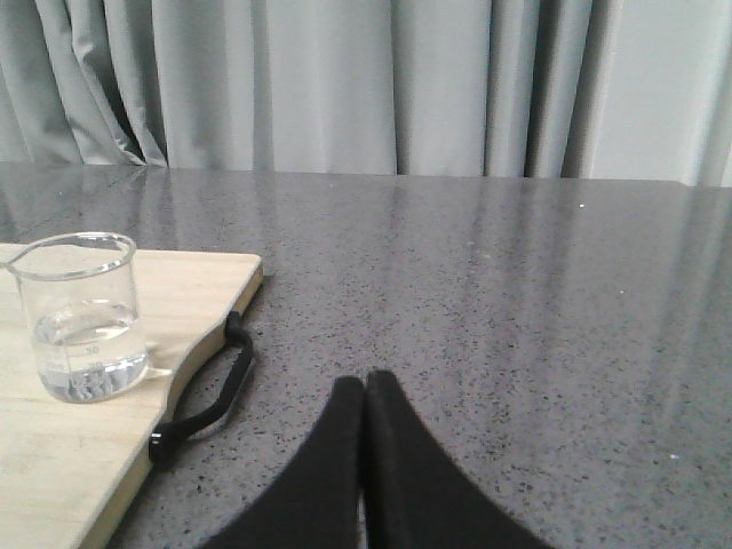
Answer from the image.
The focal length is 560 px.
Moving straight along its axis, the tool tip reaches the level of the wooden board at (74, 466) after 7.1 centimeters.
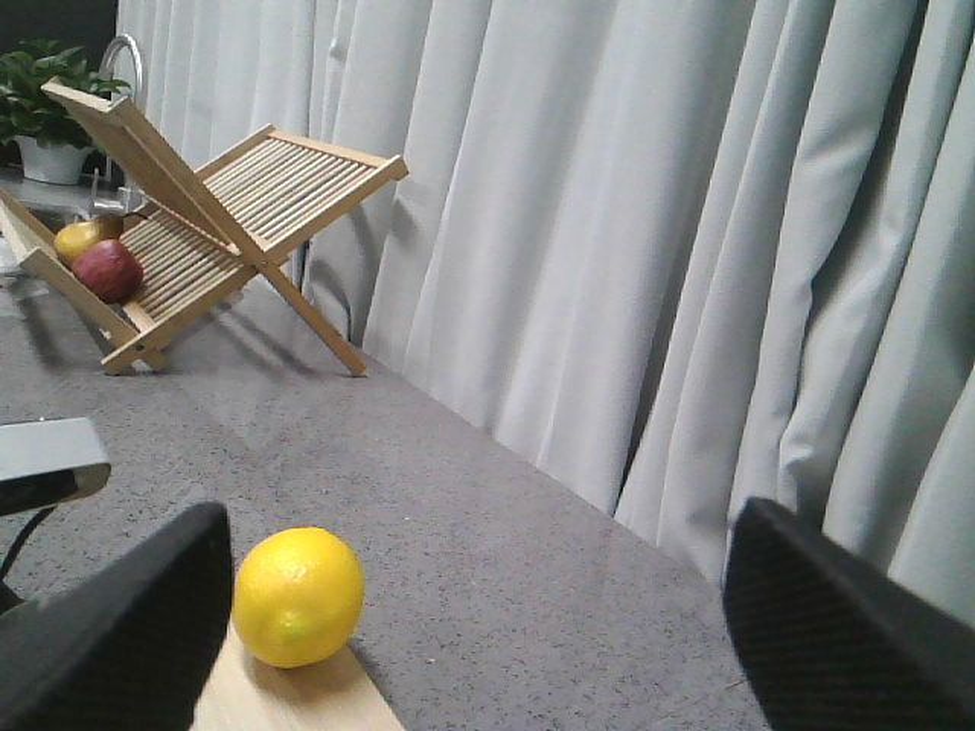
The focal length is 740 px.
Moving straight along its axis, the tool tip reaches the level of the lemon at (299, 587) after 19.3 centimeters.
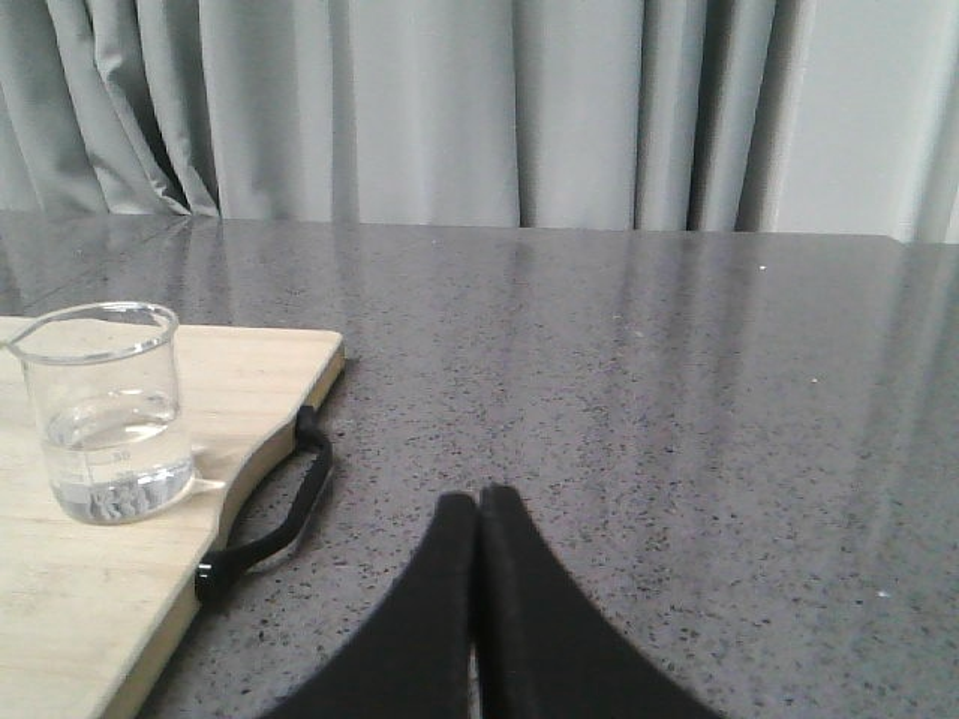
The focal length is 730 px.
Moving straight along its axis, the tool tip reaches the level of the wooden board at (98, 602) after 7.3 centimeters.
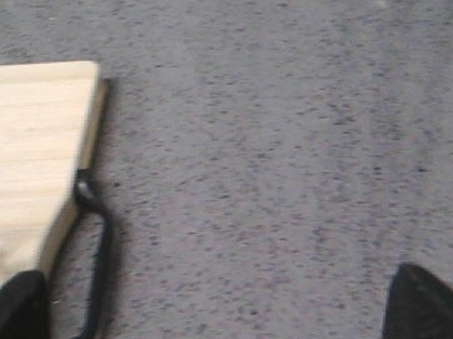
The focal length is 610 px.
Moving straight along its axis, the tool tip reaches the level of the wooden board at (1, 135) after 19.4 centimeters.
